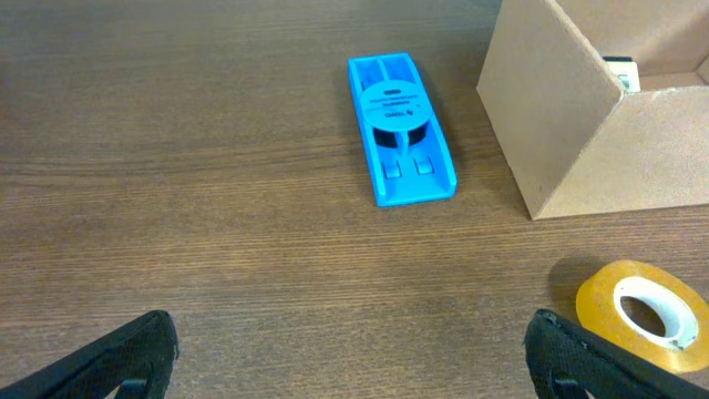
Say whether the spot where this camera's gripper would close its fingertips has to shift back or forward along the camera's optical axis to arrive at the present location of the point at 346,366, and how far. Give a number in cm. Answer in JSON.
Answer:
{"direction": "forward", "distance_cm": 9.3}

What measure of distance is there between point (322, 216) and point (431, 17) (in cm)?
26.4

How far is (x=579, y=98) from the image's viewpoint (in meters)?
0.177

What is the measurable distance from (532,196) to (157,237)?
9.68 inches

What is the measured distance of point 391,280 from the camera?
0.214m

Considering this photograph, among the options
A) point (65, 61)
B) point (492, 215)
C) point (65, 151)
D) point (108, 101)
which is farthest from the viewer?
point (65, 61)

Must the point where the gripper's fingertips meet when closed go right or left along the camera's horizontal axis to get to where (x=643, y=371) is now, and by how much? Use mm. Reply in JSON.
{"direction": "right", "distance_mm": 51}

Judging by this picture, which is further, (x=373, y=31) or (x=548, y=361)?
(x=373, y=31)

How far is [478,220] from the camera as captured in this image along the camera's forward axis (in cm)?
23.6

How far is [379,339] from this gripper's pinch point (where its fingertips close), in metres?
0.110

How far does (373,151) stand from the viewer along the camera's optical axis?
240 millimetres

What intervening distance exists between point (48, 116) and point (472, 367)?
0.382m

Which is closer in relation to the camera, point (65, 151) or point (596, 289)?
point (596, 289)

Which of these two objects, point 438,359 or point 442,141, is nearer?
point 438,359

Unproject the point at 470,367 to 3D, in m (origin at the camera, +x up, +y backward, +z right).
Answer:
(-0.087, -0.186, 0.060)

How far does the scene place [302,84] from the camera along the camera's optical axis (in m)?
0.320

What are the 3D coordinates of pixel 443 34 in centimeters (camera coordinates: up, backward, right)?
(16.5, -35.7, 8.8)

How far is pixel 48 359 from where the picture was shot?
0.195 metres

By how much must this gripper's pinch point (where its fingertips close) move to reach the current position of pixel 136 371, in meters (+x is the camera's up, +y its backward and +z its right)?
(-0.004, 0.016, -0.047)

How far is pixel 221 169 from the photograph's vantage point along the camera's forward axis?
0.268 meters

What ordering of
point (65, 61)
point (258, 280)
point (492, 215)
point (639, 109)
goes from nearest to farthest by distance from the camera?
point (639, 109), point (258, 280), point (492, 215), point (65, 61)

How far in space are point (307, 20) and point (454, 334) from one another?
1.110ft

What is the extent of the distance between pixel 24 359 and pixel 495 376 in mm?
253

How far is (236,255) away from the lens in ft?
0.746

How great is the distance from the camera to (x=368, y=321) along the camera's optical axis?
0.660 ft

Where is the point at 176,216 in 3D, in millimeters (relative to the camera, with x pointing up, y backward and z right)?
(-11, -245, -122)

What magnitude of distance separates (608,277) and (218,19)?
0.420 meters
